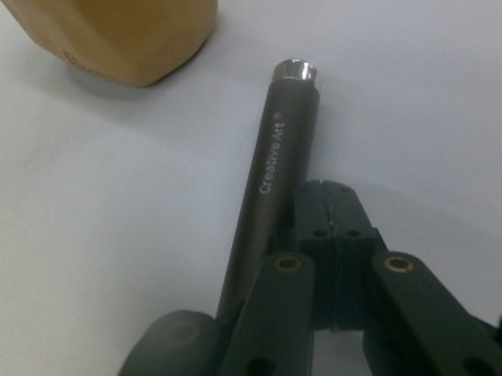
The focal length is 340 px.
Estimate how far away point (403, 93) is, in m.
0.134
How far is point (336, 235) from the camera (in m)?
0.073
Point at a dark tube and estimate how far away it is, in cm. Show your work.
Location: (278, 166)
Opposite edges: (246, 184), (292, 195)
Size in the image = √((292 − 246)² + (195 − 184)²) = 47 px
Physical size ≈ 1.3 cm
Distance from the camera = focal length × physical size ÷ size in the image = 340 × 1.3 ÷ 47 = 9.4 cm
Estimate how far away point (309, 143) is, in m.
0.097
